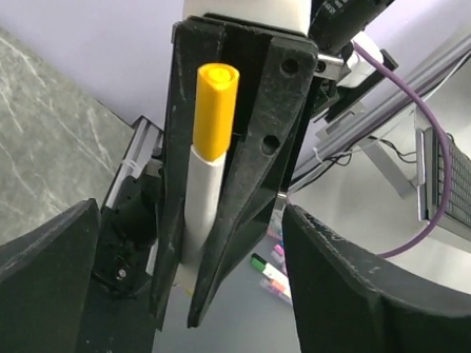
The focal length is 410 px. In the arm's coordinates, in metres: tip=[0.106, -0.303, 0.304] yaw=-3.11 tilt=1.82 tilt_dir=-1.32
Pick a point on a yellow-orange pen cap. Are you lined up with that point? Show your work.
Yellow-orange pen cap: pixel (216, 78)
Where the gripper would land if lowered vertically: (190, 211)
Offset right in the image ≈ -0.027 m (as if seen from straight overhead; perspective puts the point's pixel right of the landing spot)
Offset up in the image ≈ -0.002 m
Image right, in the arm's axes = (cos(yaw), sin(yaw)) = (cos(-3.11), sin(-3.11)) = (-1.000, -0.032)
Image up, in the arm's axes = (-sin(yaw), cos(yaw)) = (0.032, -1.000)
Move = offset right * image right + offset up * image up = -0.027 * (-1.000, -0.032) + (-0.002) * (0.032, -1.000) = (0.027, 0.003) m
Goal = tip + move = (0.106, -0.303) + (0.027, 0.003) = (0.133, -0.300) m
Length of the move = sqrt(0.027^2 + 0.003^2) = 0.027 m
Lined up (within 0.02 m)? 0.027 >= 0.02, so no
